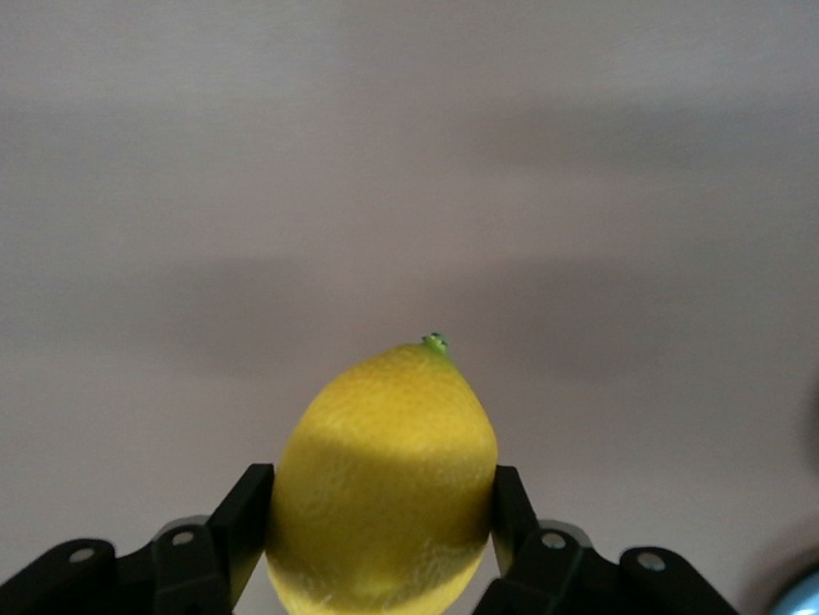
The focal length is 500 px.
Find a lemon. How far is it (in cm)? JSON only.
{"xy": [379, 525], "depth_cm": 12.1}
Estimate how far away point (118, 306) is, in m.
0.32
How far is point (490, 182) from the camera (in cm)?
28.2
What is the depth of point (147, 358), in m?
0.33
